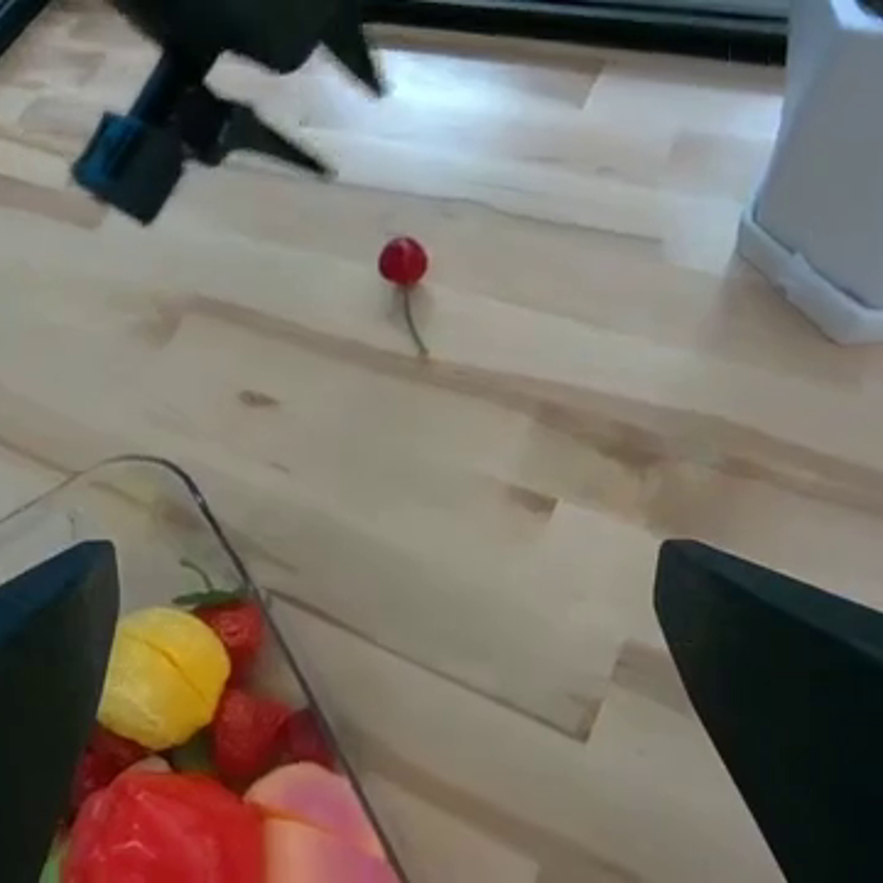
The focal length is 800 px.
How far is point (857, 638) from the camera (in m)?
0.08
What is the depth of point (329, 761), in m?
0.30
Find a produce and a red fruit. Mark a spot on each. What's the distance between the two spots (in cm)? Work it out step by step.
Produce: at (168, 675), depth ≈ 27.8 cm
Red fruit: at (248, 722), depth ≈ 29.9 cm
Difference in the image plane ≈ 3.5 cm
Depth difference = 29.9 − 27.8 = 2.1 cm
Total distance = √(difference in the image plane² + depth difference²) = √(3.5² + 2.1²) = 4.1 cm
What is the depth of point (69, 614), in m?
0.09
